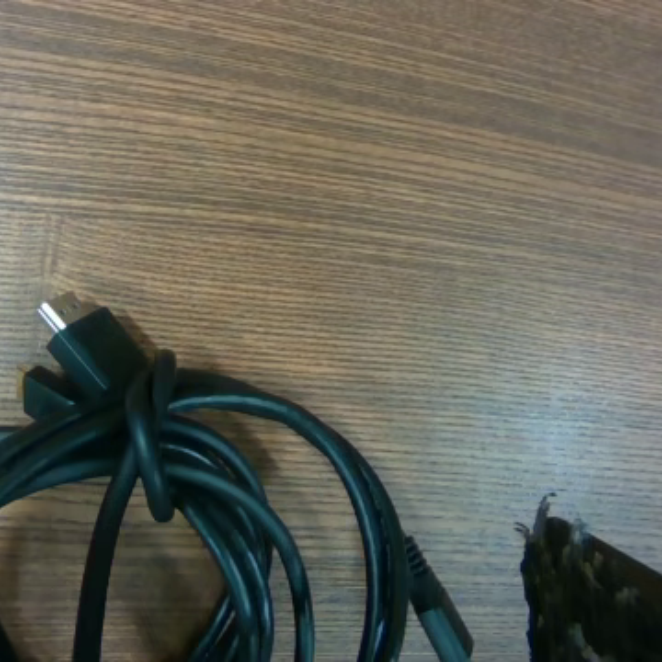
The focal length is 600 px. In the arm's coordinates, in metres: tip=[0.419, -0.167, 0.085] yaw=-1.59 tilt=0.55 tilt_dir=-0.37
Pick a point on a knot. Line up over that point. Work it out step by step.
Knot: pixel (149, 394)
Spot straight below the gripper: (206, 475)
Offset right in the picture ≈ -0.014 m
Offset up in the picture ≈ 0.021 m
Picture right, in the arm's axes = (cos(yaw), sin(yaw)) = (cos(-1.59), sin(-1.59)) = (-0.019, -1.000)
Picture up, in the arm's axes = (-sin(yaw), cos(yaw)) = (1.000, -0.019)
Move = offset right · picture right + offset up · picture up = -0.014 · (-0.019, -1.000) + 0.021 · (1.000, -0.019) = (0.021, 0.014) m
Target = tip + move = (0.419, -0.167) + (0.021, 0.014) = (0.440, -0.153) m
Distance to move = √(0.021² + 0.014²) = 0.025 m
Lined up before the move (within 0.02 m)? 0.025 ≥ 0.02, so no
